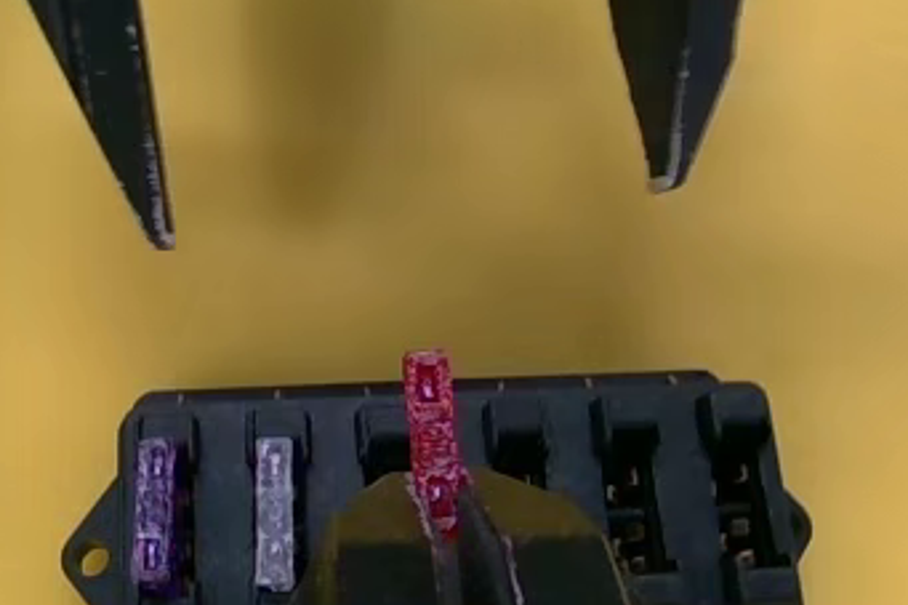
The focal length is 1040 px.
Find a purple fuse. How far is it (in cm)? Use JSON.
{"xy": [161, 454], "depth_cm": 13.6}
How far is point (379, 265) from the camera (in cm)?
17.9
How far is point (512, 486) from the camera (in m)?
0.094
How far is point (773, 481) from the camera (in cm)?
13.9
